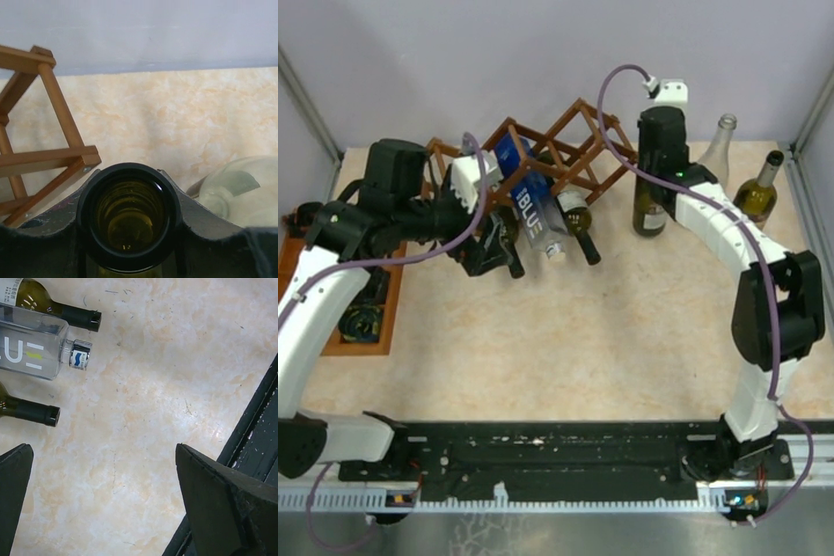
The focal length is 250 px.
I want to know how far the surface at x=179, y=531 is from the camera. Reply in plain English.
The surface at x=179, y=531 sits 0.450 m from the camera.
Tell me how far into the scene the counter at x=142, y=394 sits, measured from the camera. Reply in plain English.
The range from the camera to the counter at x=142, y=394 is 0.460 m.
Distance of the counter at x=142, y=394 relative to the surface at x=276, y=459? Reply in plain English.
The 3D distance between the surface at x=276, y=459 and the counter at x=142, y=394 comes to 0.275 m.
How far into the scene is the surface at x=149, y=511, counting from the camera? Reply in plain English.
The camera sees the surface at x=149, y=511 at a depth of 0.440 m.
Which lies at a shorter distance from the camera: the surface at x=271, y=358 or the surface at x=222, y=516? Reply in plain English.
Between the surface at x=222, y=516 and the surface at x=271, y=358, the nearer to the camera turns out to be the surface at x=222, y=516.
